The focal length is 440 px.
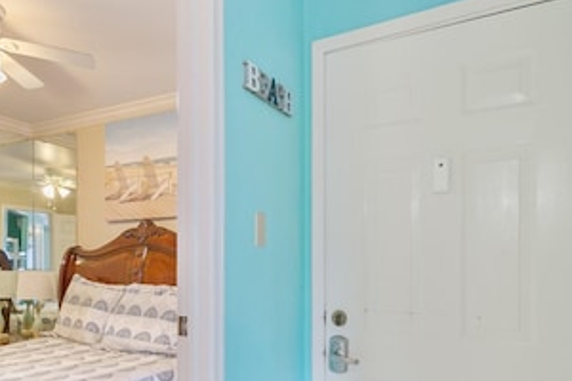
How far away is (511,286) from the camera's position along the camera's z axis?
4.57ft

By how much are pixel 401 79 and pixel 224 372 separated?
3.86ft

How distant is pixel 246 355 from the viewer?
1.33 m

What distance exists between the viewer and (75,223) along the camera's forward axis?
3778mm

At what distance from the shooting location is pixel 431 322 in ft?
4.85

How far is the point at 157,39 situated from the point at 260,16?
1362 mm

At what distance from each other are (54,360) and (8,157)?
2.26 m

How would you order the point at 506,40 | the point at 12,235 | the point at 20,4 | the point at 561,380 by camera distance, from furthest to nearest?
the point at 12,235 > the point at 20,4 > the point at 506,40 > the point at 561,380

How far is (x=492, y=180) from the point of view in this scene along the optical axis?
147 centimetres

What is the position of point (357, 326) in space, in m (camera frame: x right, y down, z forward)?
(0.26, 0.52, 1.59)

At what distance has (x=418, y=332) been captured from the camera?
149 cm

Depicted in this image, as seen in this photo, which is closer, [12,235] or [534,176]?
[534,176]

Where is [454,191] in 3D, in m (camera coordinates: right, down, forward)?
(0.56, 0.02, 1.52)

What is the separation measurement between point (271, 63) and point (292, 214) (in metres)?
0.54

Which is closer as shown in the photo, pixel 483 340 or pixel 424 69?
pixel 483 340

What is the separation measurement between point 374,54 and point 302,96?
12.0 inches

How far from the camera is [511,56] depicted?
1.52 metres

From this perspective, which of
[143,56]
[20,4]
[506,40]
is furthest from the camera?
[143,56]

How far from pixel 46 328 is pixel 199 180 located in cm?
324

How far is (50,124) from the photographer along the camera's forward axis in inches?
159

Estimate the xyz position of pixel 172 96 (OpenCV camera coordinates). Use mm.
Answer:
(-888, -681, 3573)

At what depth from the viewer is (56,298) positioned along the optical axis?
361 centimetres

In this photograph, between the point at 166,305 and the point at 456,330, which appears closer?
the point at 456,330
